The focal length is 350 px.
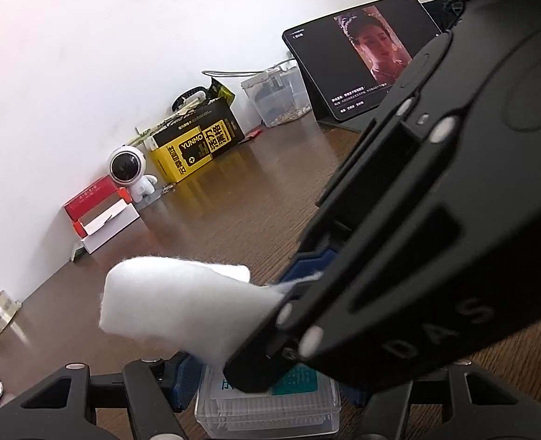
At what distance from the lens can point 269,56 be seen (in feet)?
2.644

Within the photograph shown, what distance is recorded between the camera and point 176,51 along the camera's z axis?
0.680 metres

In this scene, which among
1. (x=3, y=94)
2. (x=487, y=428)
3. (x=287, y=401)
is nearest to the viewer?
(x=487, y=428)

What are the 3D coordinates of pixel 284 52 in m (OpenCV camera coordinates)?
(0.036, -0.423, 0.825)

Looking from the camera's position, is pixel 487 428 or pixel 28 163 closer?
pixel 487 428

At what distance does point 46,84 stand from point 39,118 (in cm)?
6.7

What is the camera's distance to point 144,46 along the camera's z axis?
639 mm

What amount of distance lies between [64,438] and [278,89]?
0.772 metres

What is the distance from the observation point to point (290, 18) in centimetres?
82.4

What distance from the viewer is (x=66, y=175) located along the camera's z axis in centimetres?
59.4

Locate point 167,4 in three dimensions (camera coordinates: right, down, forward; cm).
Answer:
(-21.9, -47.3, 64.7)

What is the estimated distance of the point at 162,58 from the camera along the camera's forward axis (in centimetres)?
66.5

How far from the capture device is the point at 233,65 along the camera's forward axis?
0.757m

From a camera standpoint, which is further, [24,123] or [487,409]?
[24,123]

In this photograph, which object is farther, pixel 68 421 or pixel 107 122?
pixel 107 122

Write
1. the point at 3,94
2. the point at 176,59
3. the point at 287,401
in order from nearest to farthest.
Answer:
the point at 287,401, the point at 3,94, the point at 176,59

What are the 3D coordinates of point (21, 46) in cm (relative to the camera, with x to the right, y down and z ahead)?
(-47.2, -35.3, 49.7)

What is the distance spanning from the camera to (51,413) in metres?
0.060

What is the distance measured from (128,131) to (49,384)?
65.6 cm

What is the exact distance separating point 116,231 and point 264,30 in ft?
1.908

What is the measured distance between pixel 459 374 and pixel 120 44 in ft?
2.465

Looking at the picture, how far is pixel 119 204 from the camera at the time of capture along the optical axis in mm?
632

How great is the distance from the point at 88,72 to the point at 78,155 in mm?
165
